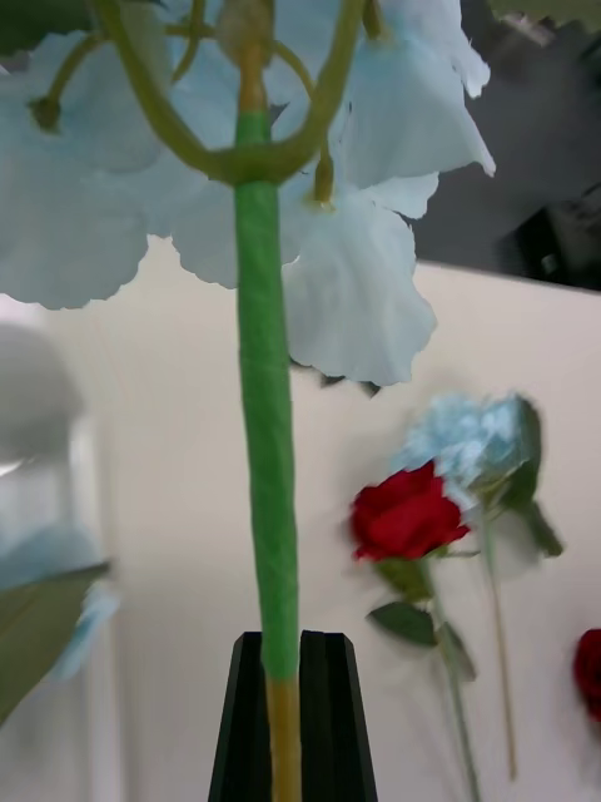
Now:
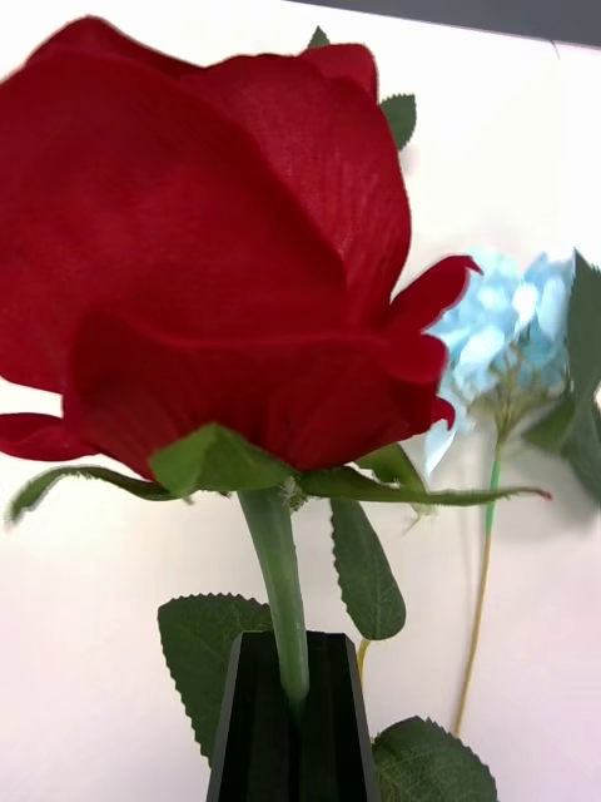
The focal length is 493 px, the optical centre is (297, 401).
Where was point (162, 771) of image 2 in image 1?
out of view
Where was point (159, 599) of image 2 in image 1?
hidden
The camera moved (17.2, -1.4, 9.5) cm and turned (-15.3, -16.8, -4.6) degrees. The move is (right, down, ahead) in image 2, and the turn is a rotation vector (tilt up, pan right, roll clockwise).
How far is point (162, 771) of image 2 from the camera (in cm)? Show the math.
Match in image 1: out of view, so can't triangulate
Depth by eye ≈ 25.3 cm
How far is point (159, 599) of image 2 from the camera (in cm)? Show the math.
Match in image 1: hidden, so can't triangulate
Depth by eye ≈ 26.2 cm
